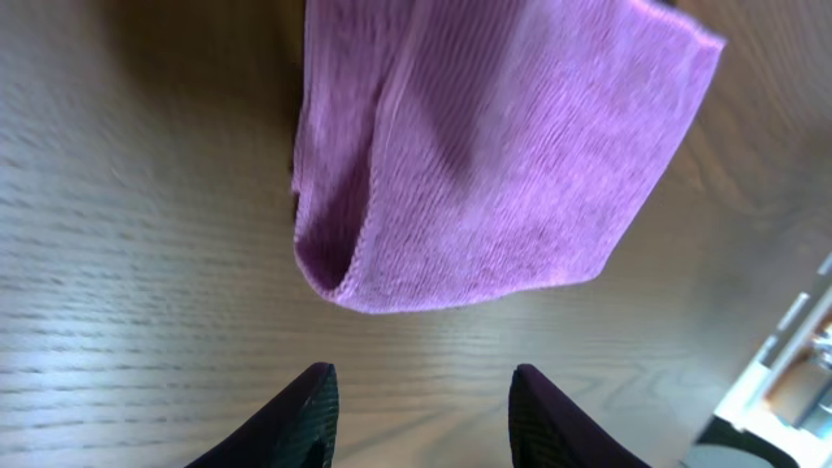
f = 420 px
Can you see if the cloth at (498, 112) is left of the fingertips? No
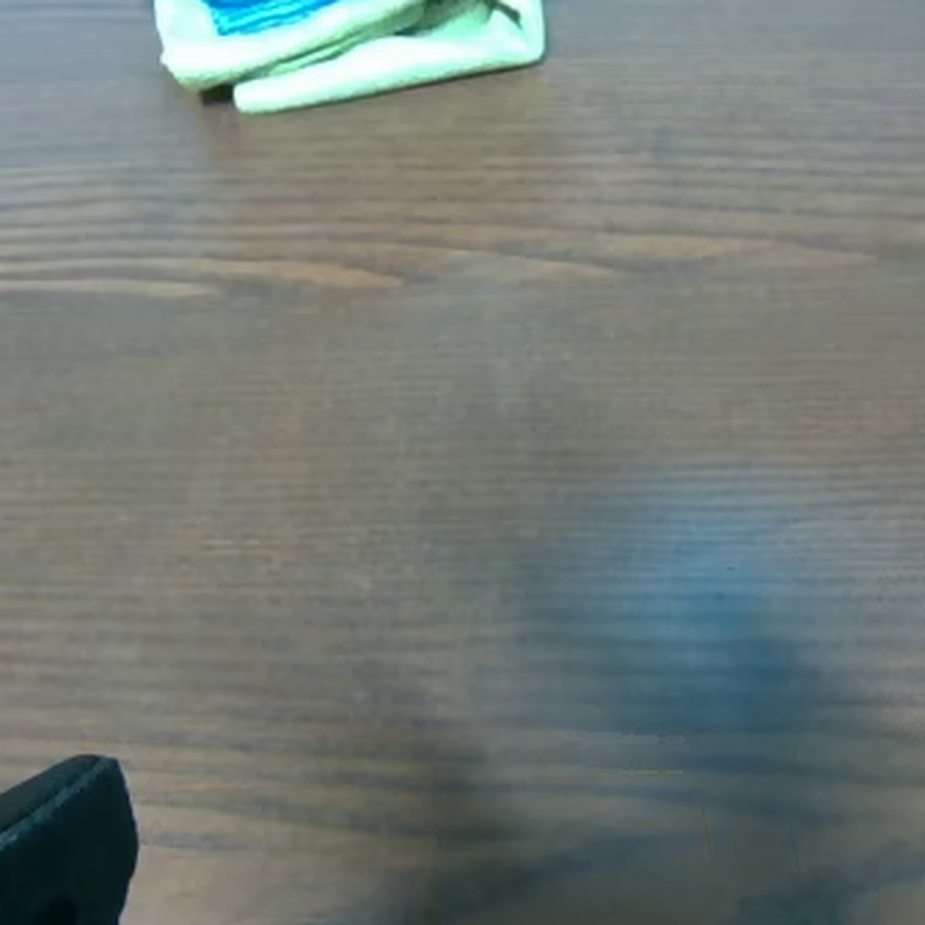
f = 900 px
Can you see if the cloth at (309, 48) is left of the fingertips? Yes
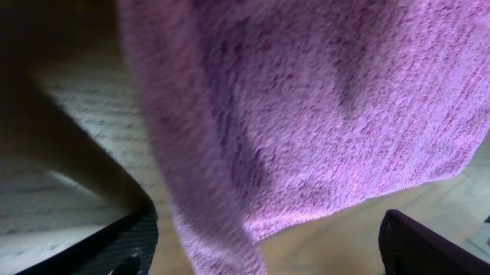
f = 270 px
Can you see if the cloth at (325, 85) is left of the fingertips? No
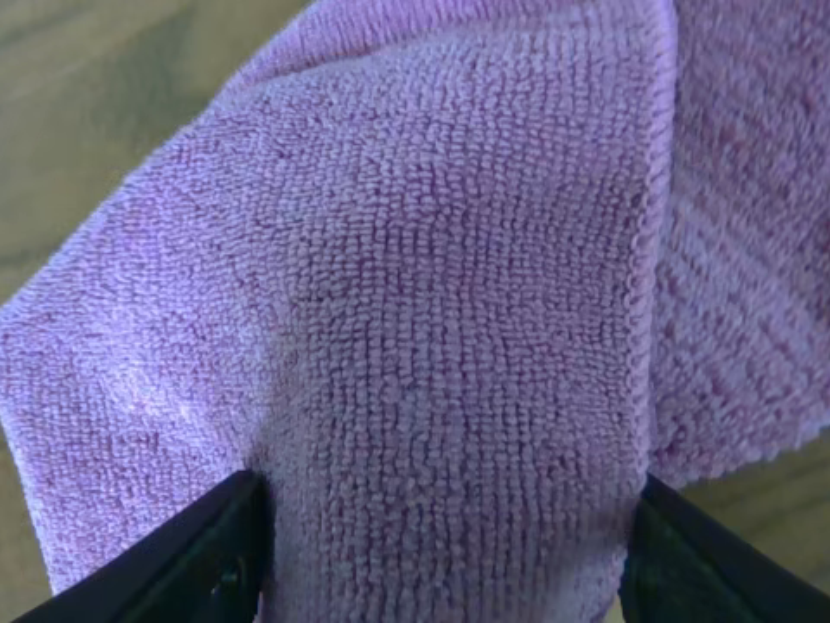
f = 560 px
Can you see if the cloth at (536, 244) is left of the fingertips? No
